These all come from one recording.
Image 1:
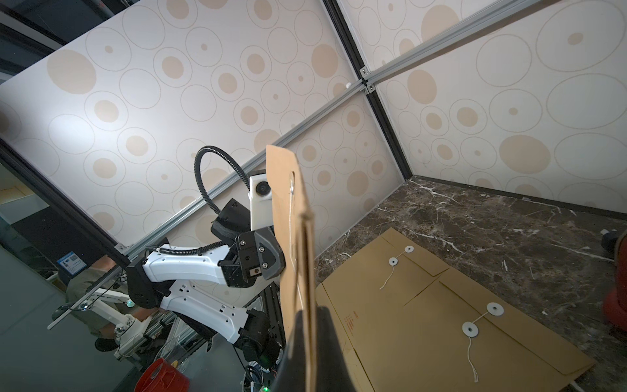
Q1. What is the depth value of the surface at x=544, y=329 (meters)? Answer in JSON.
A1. {"result_m": 0.356}

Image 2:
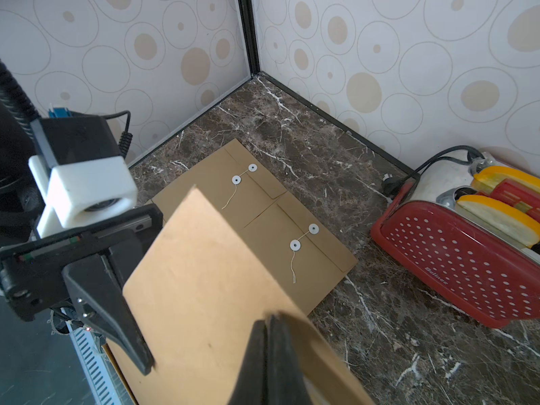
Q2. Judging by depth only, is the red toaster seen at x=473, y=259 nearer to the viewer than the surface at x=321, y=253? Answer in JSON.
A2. {"result": true}

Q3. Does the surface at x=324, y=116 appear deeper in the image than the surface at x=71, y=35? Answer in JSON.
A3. {"result": true}

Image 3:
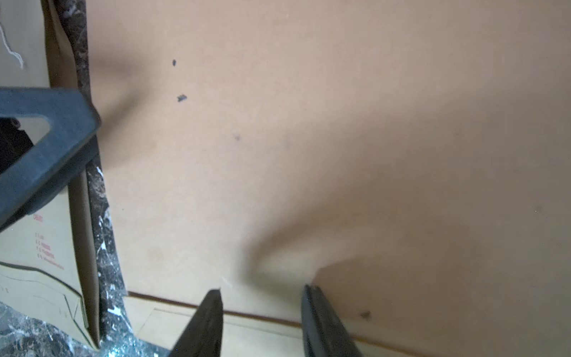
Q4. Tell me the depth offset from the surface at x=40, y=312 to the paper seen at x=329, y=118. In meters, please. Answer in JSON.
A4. {"result_m": -0.102}

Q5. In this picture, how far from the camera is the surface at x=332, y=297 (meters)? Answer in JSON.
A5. {"result_m": 0.094}

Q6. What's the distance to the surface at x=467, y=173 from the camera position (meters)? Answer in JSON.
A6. {"result_m": 0.076}

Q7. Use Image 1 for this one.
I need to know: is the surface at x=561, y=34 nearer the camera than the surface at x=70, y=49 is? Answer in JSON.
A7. {"result": true}

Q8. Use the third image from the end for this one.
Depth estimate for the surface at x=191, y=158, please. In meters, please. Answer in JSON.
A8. {"result_m": 0.732}

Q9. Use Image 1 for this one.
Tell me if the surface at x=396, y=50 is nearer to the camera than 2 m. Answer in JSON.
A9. {"result": true}

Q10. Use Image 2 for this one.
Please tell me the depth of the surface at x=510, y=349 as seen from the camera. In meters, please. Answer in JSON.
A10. {"result_m": 0.430}

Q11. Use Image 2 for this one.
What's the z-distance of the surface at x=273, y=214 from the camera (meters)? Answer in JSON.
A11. {"result_m": 0.584}

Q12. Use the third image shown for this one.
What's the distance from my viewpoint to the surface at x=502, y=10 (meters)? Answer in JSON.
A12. {"result_m": 0.069}

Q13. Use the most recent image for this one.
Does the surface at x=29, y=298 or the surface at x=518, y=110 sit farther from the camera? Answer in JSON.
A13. {"result": "surface at x=29, y=298"}

